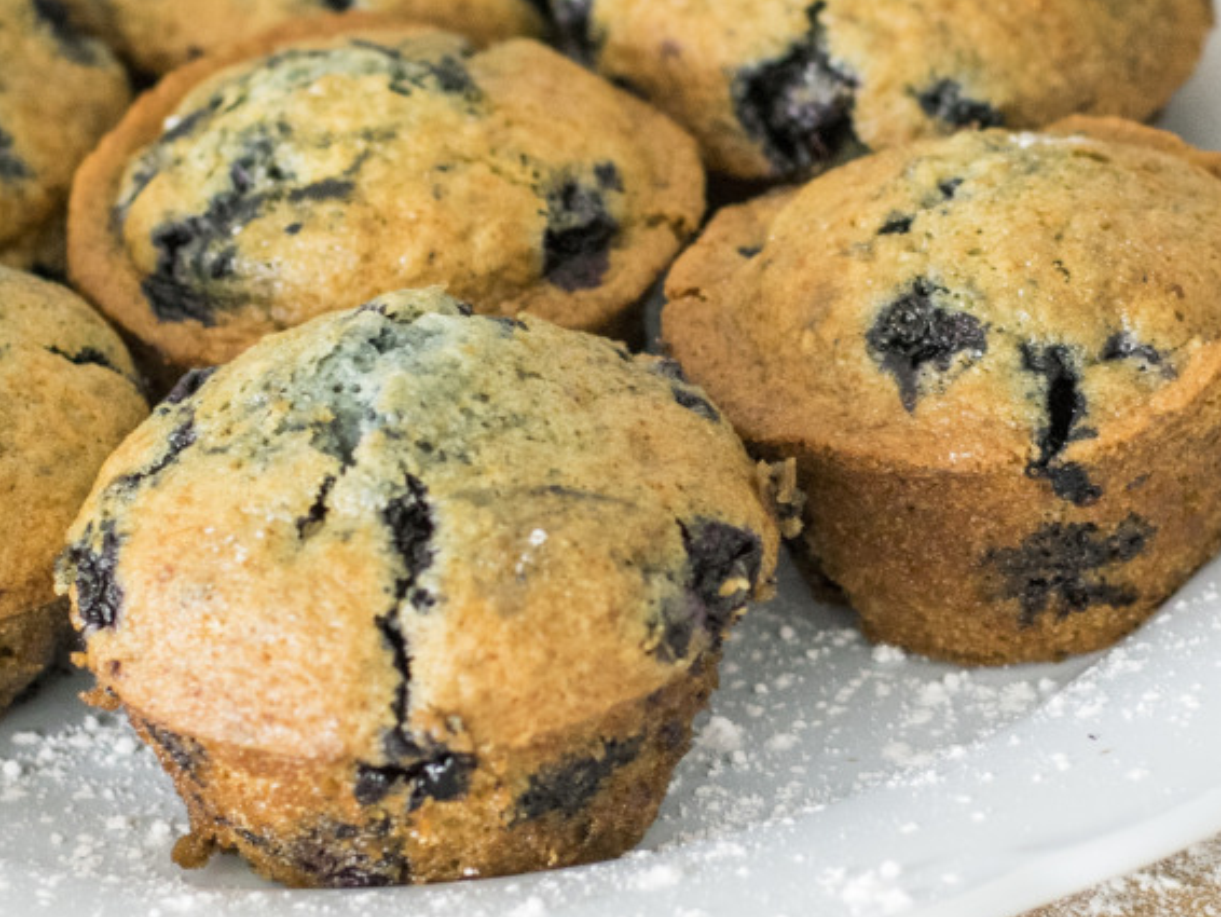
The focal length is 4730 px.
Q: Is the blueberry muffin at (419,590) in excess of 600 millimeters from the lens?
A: no
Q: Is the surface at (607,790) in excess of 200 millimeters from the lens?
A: yes
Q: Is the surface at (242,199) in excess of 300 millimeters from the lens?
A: yes
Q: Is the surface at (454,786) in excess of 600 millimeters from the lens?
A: no
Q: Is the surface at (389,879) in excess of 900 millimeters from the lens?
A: no
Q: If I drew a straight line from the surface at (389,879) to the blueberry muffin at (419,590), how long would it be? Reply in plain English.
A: The direct distance between the surface at (389,879) and the blueberry muffin at (419,590) works out to 33 millimeters.
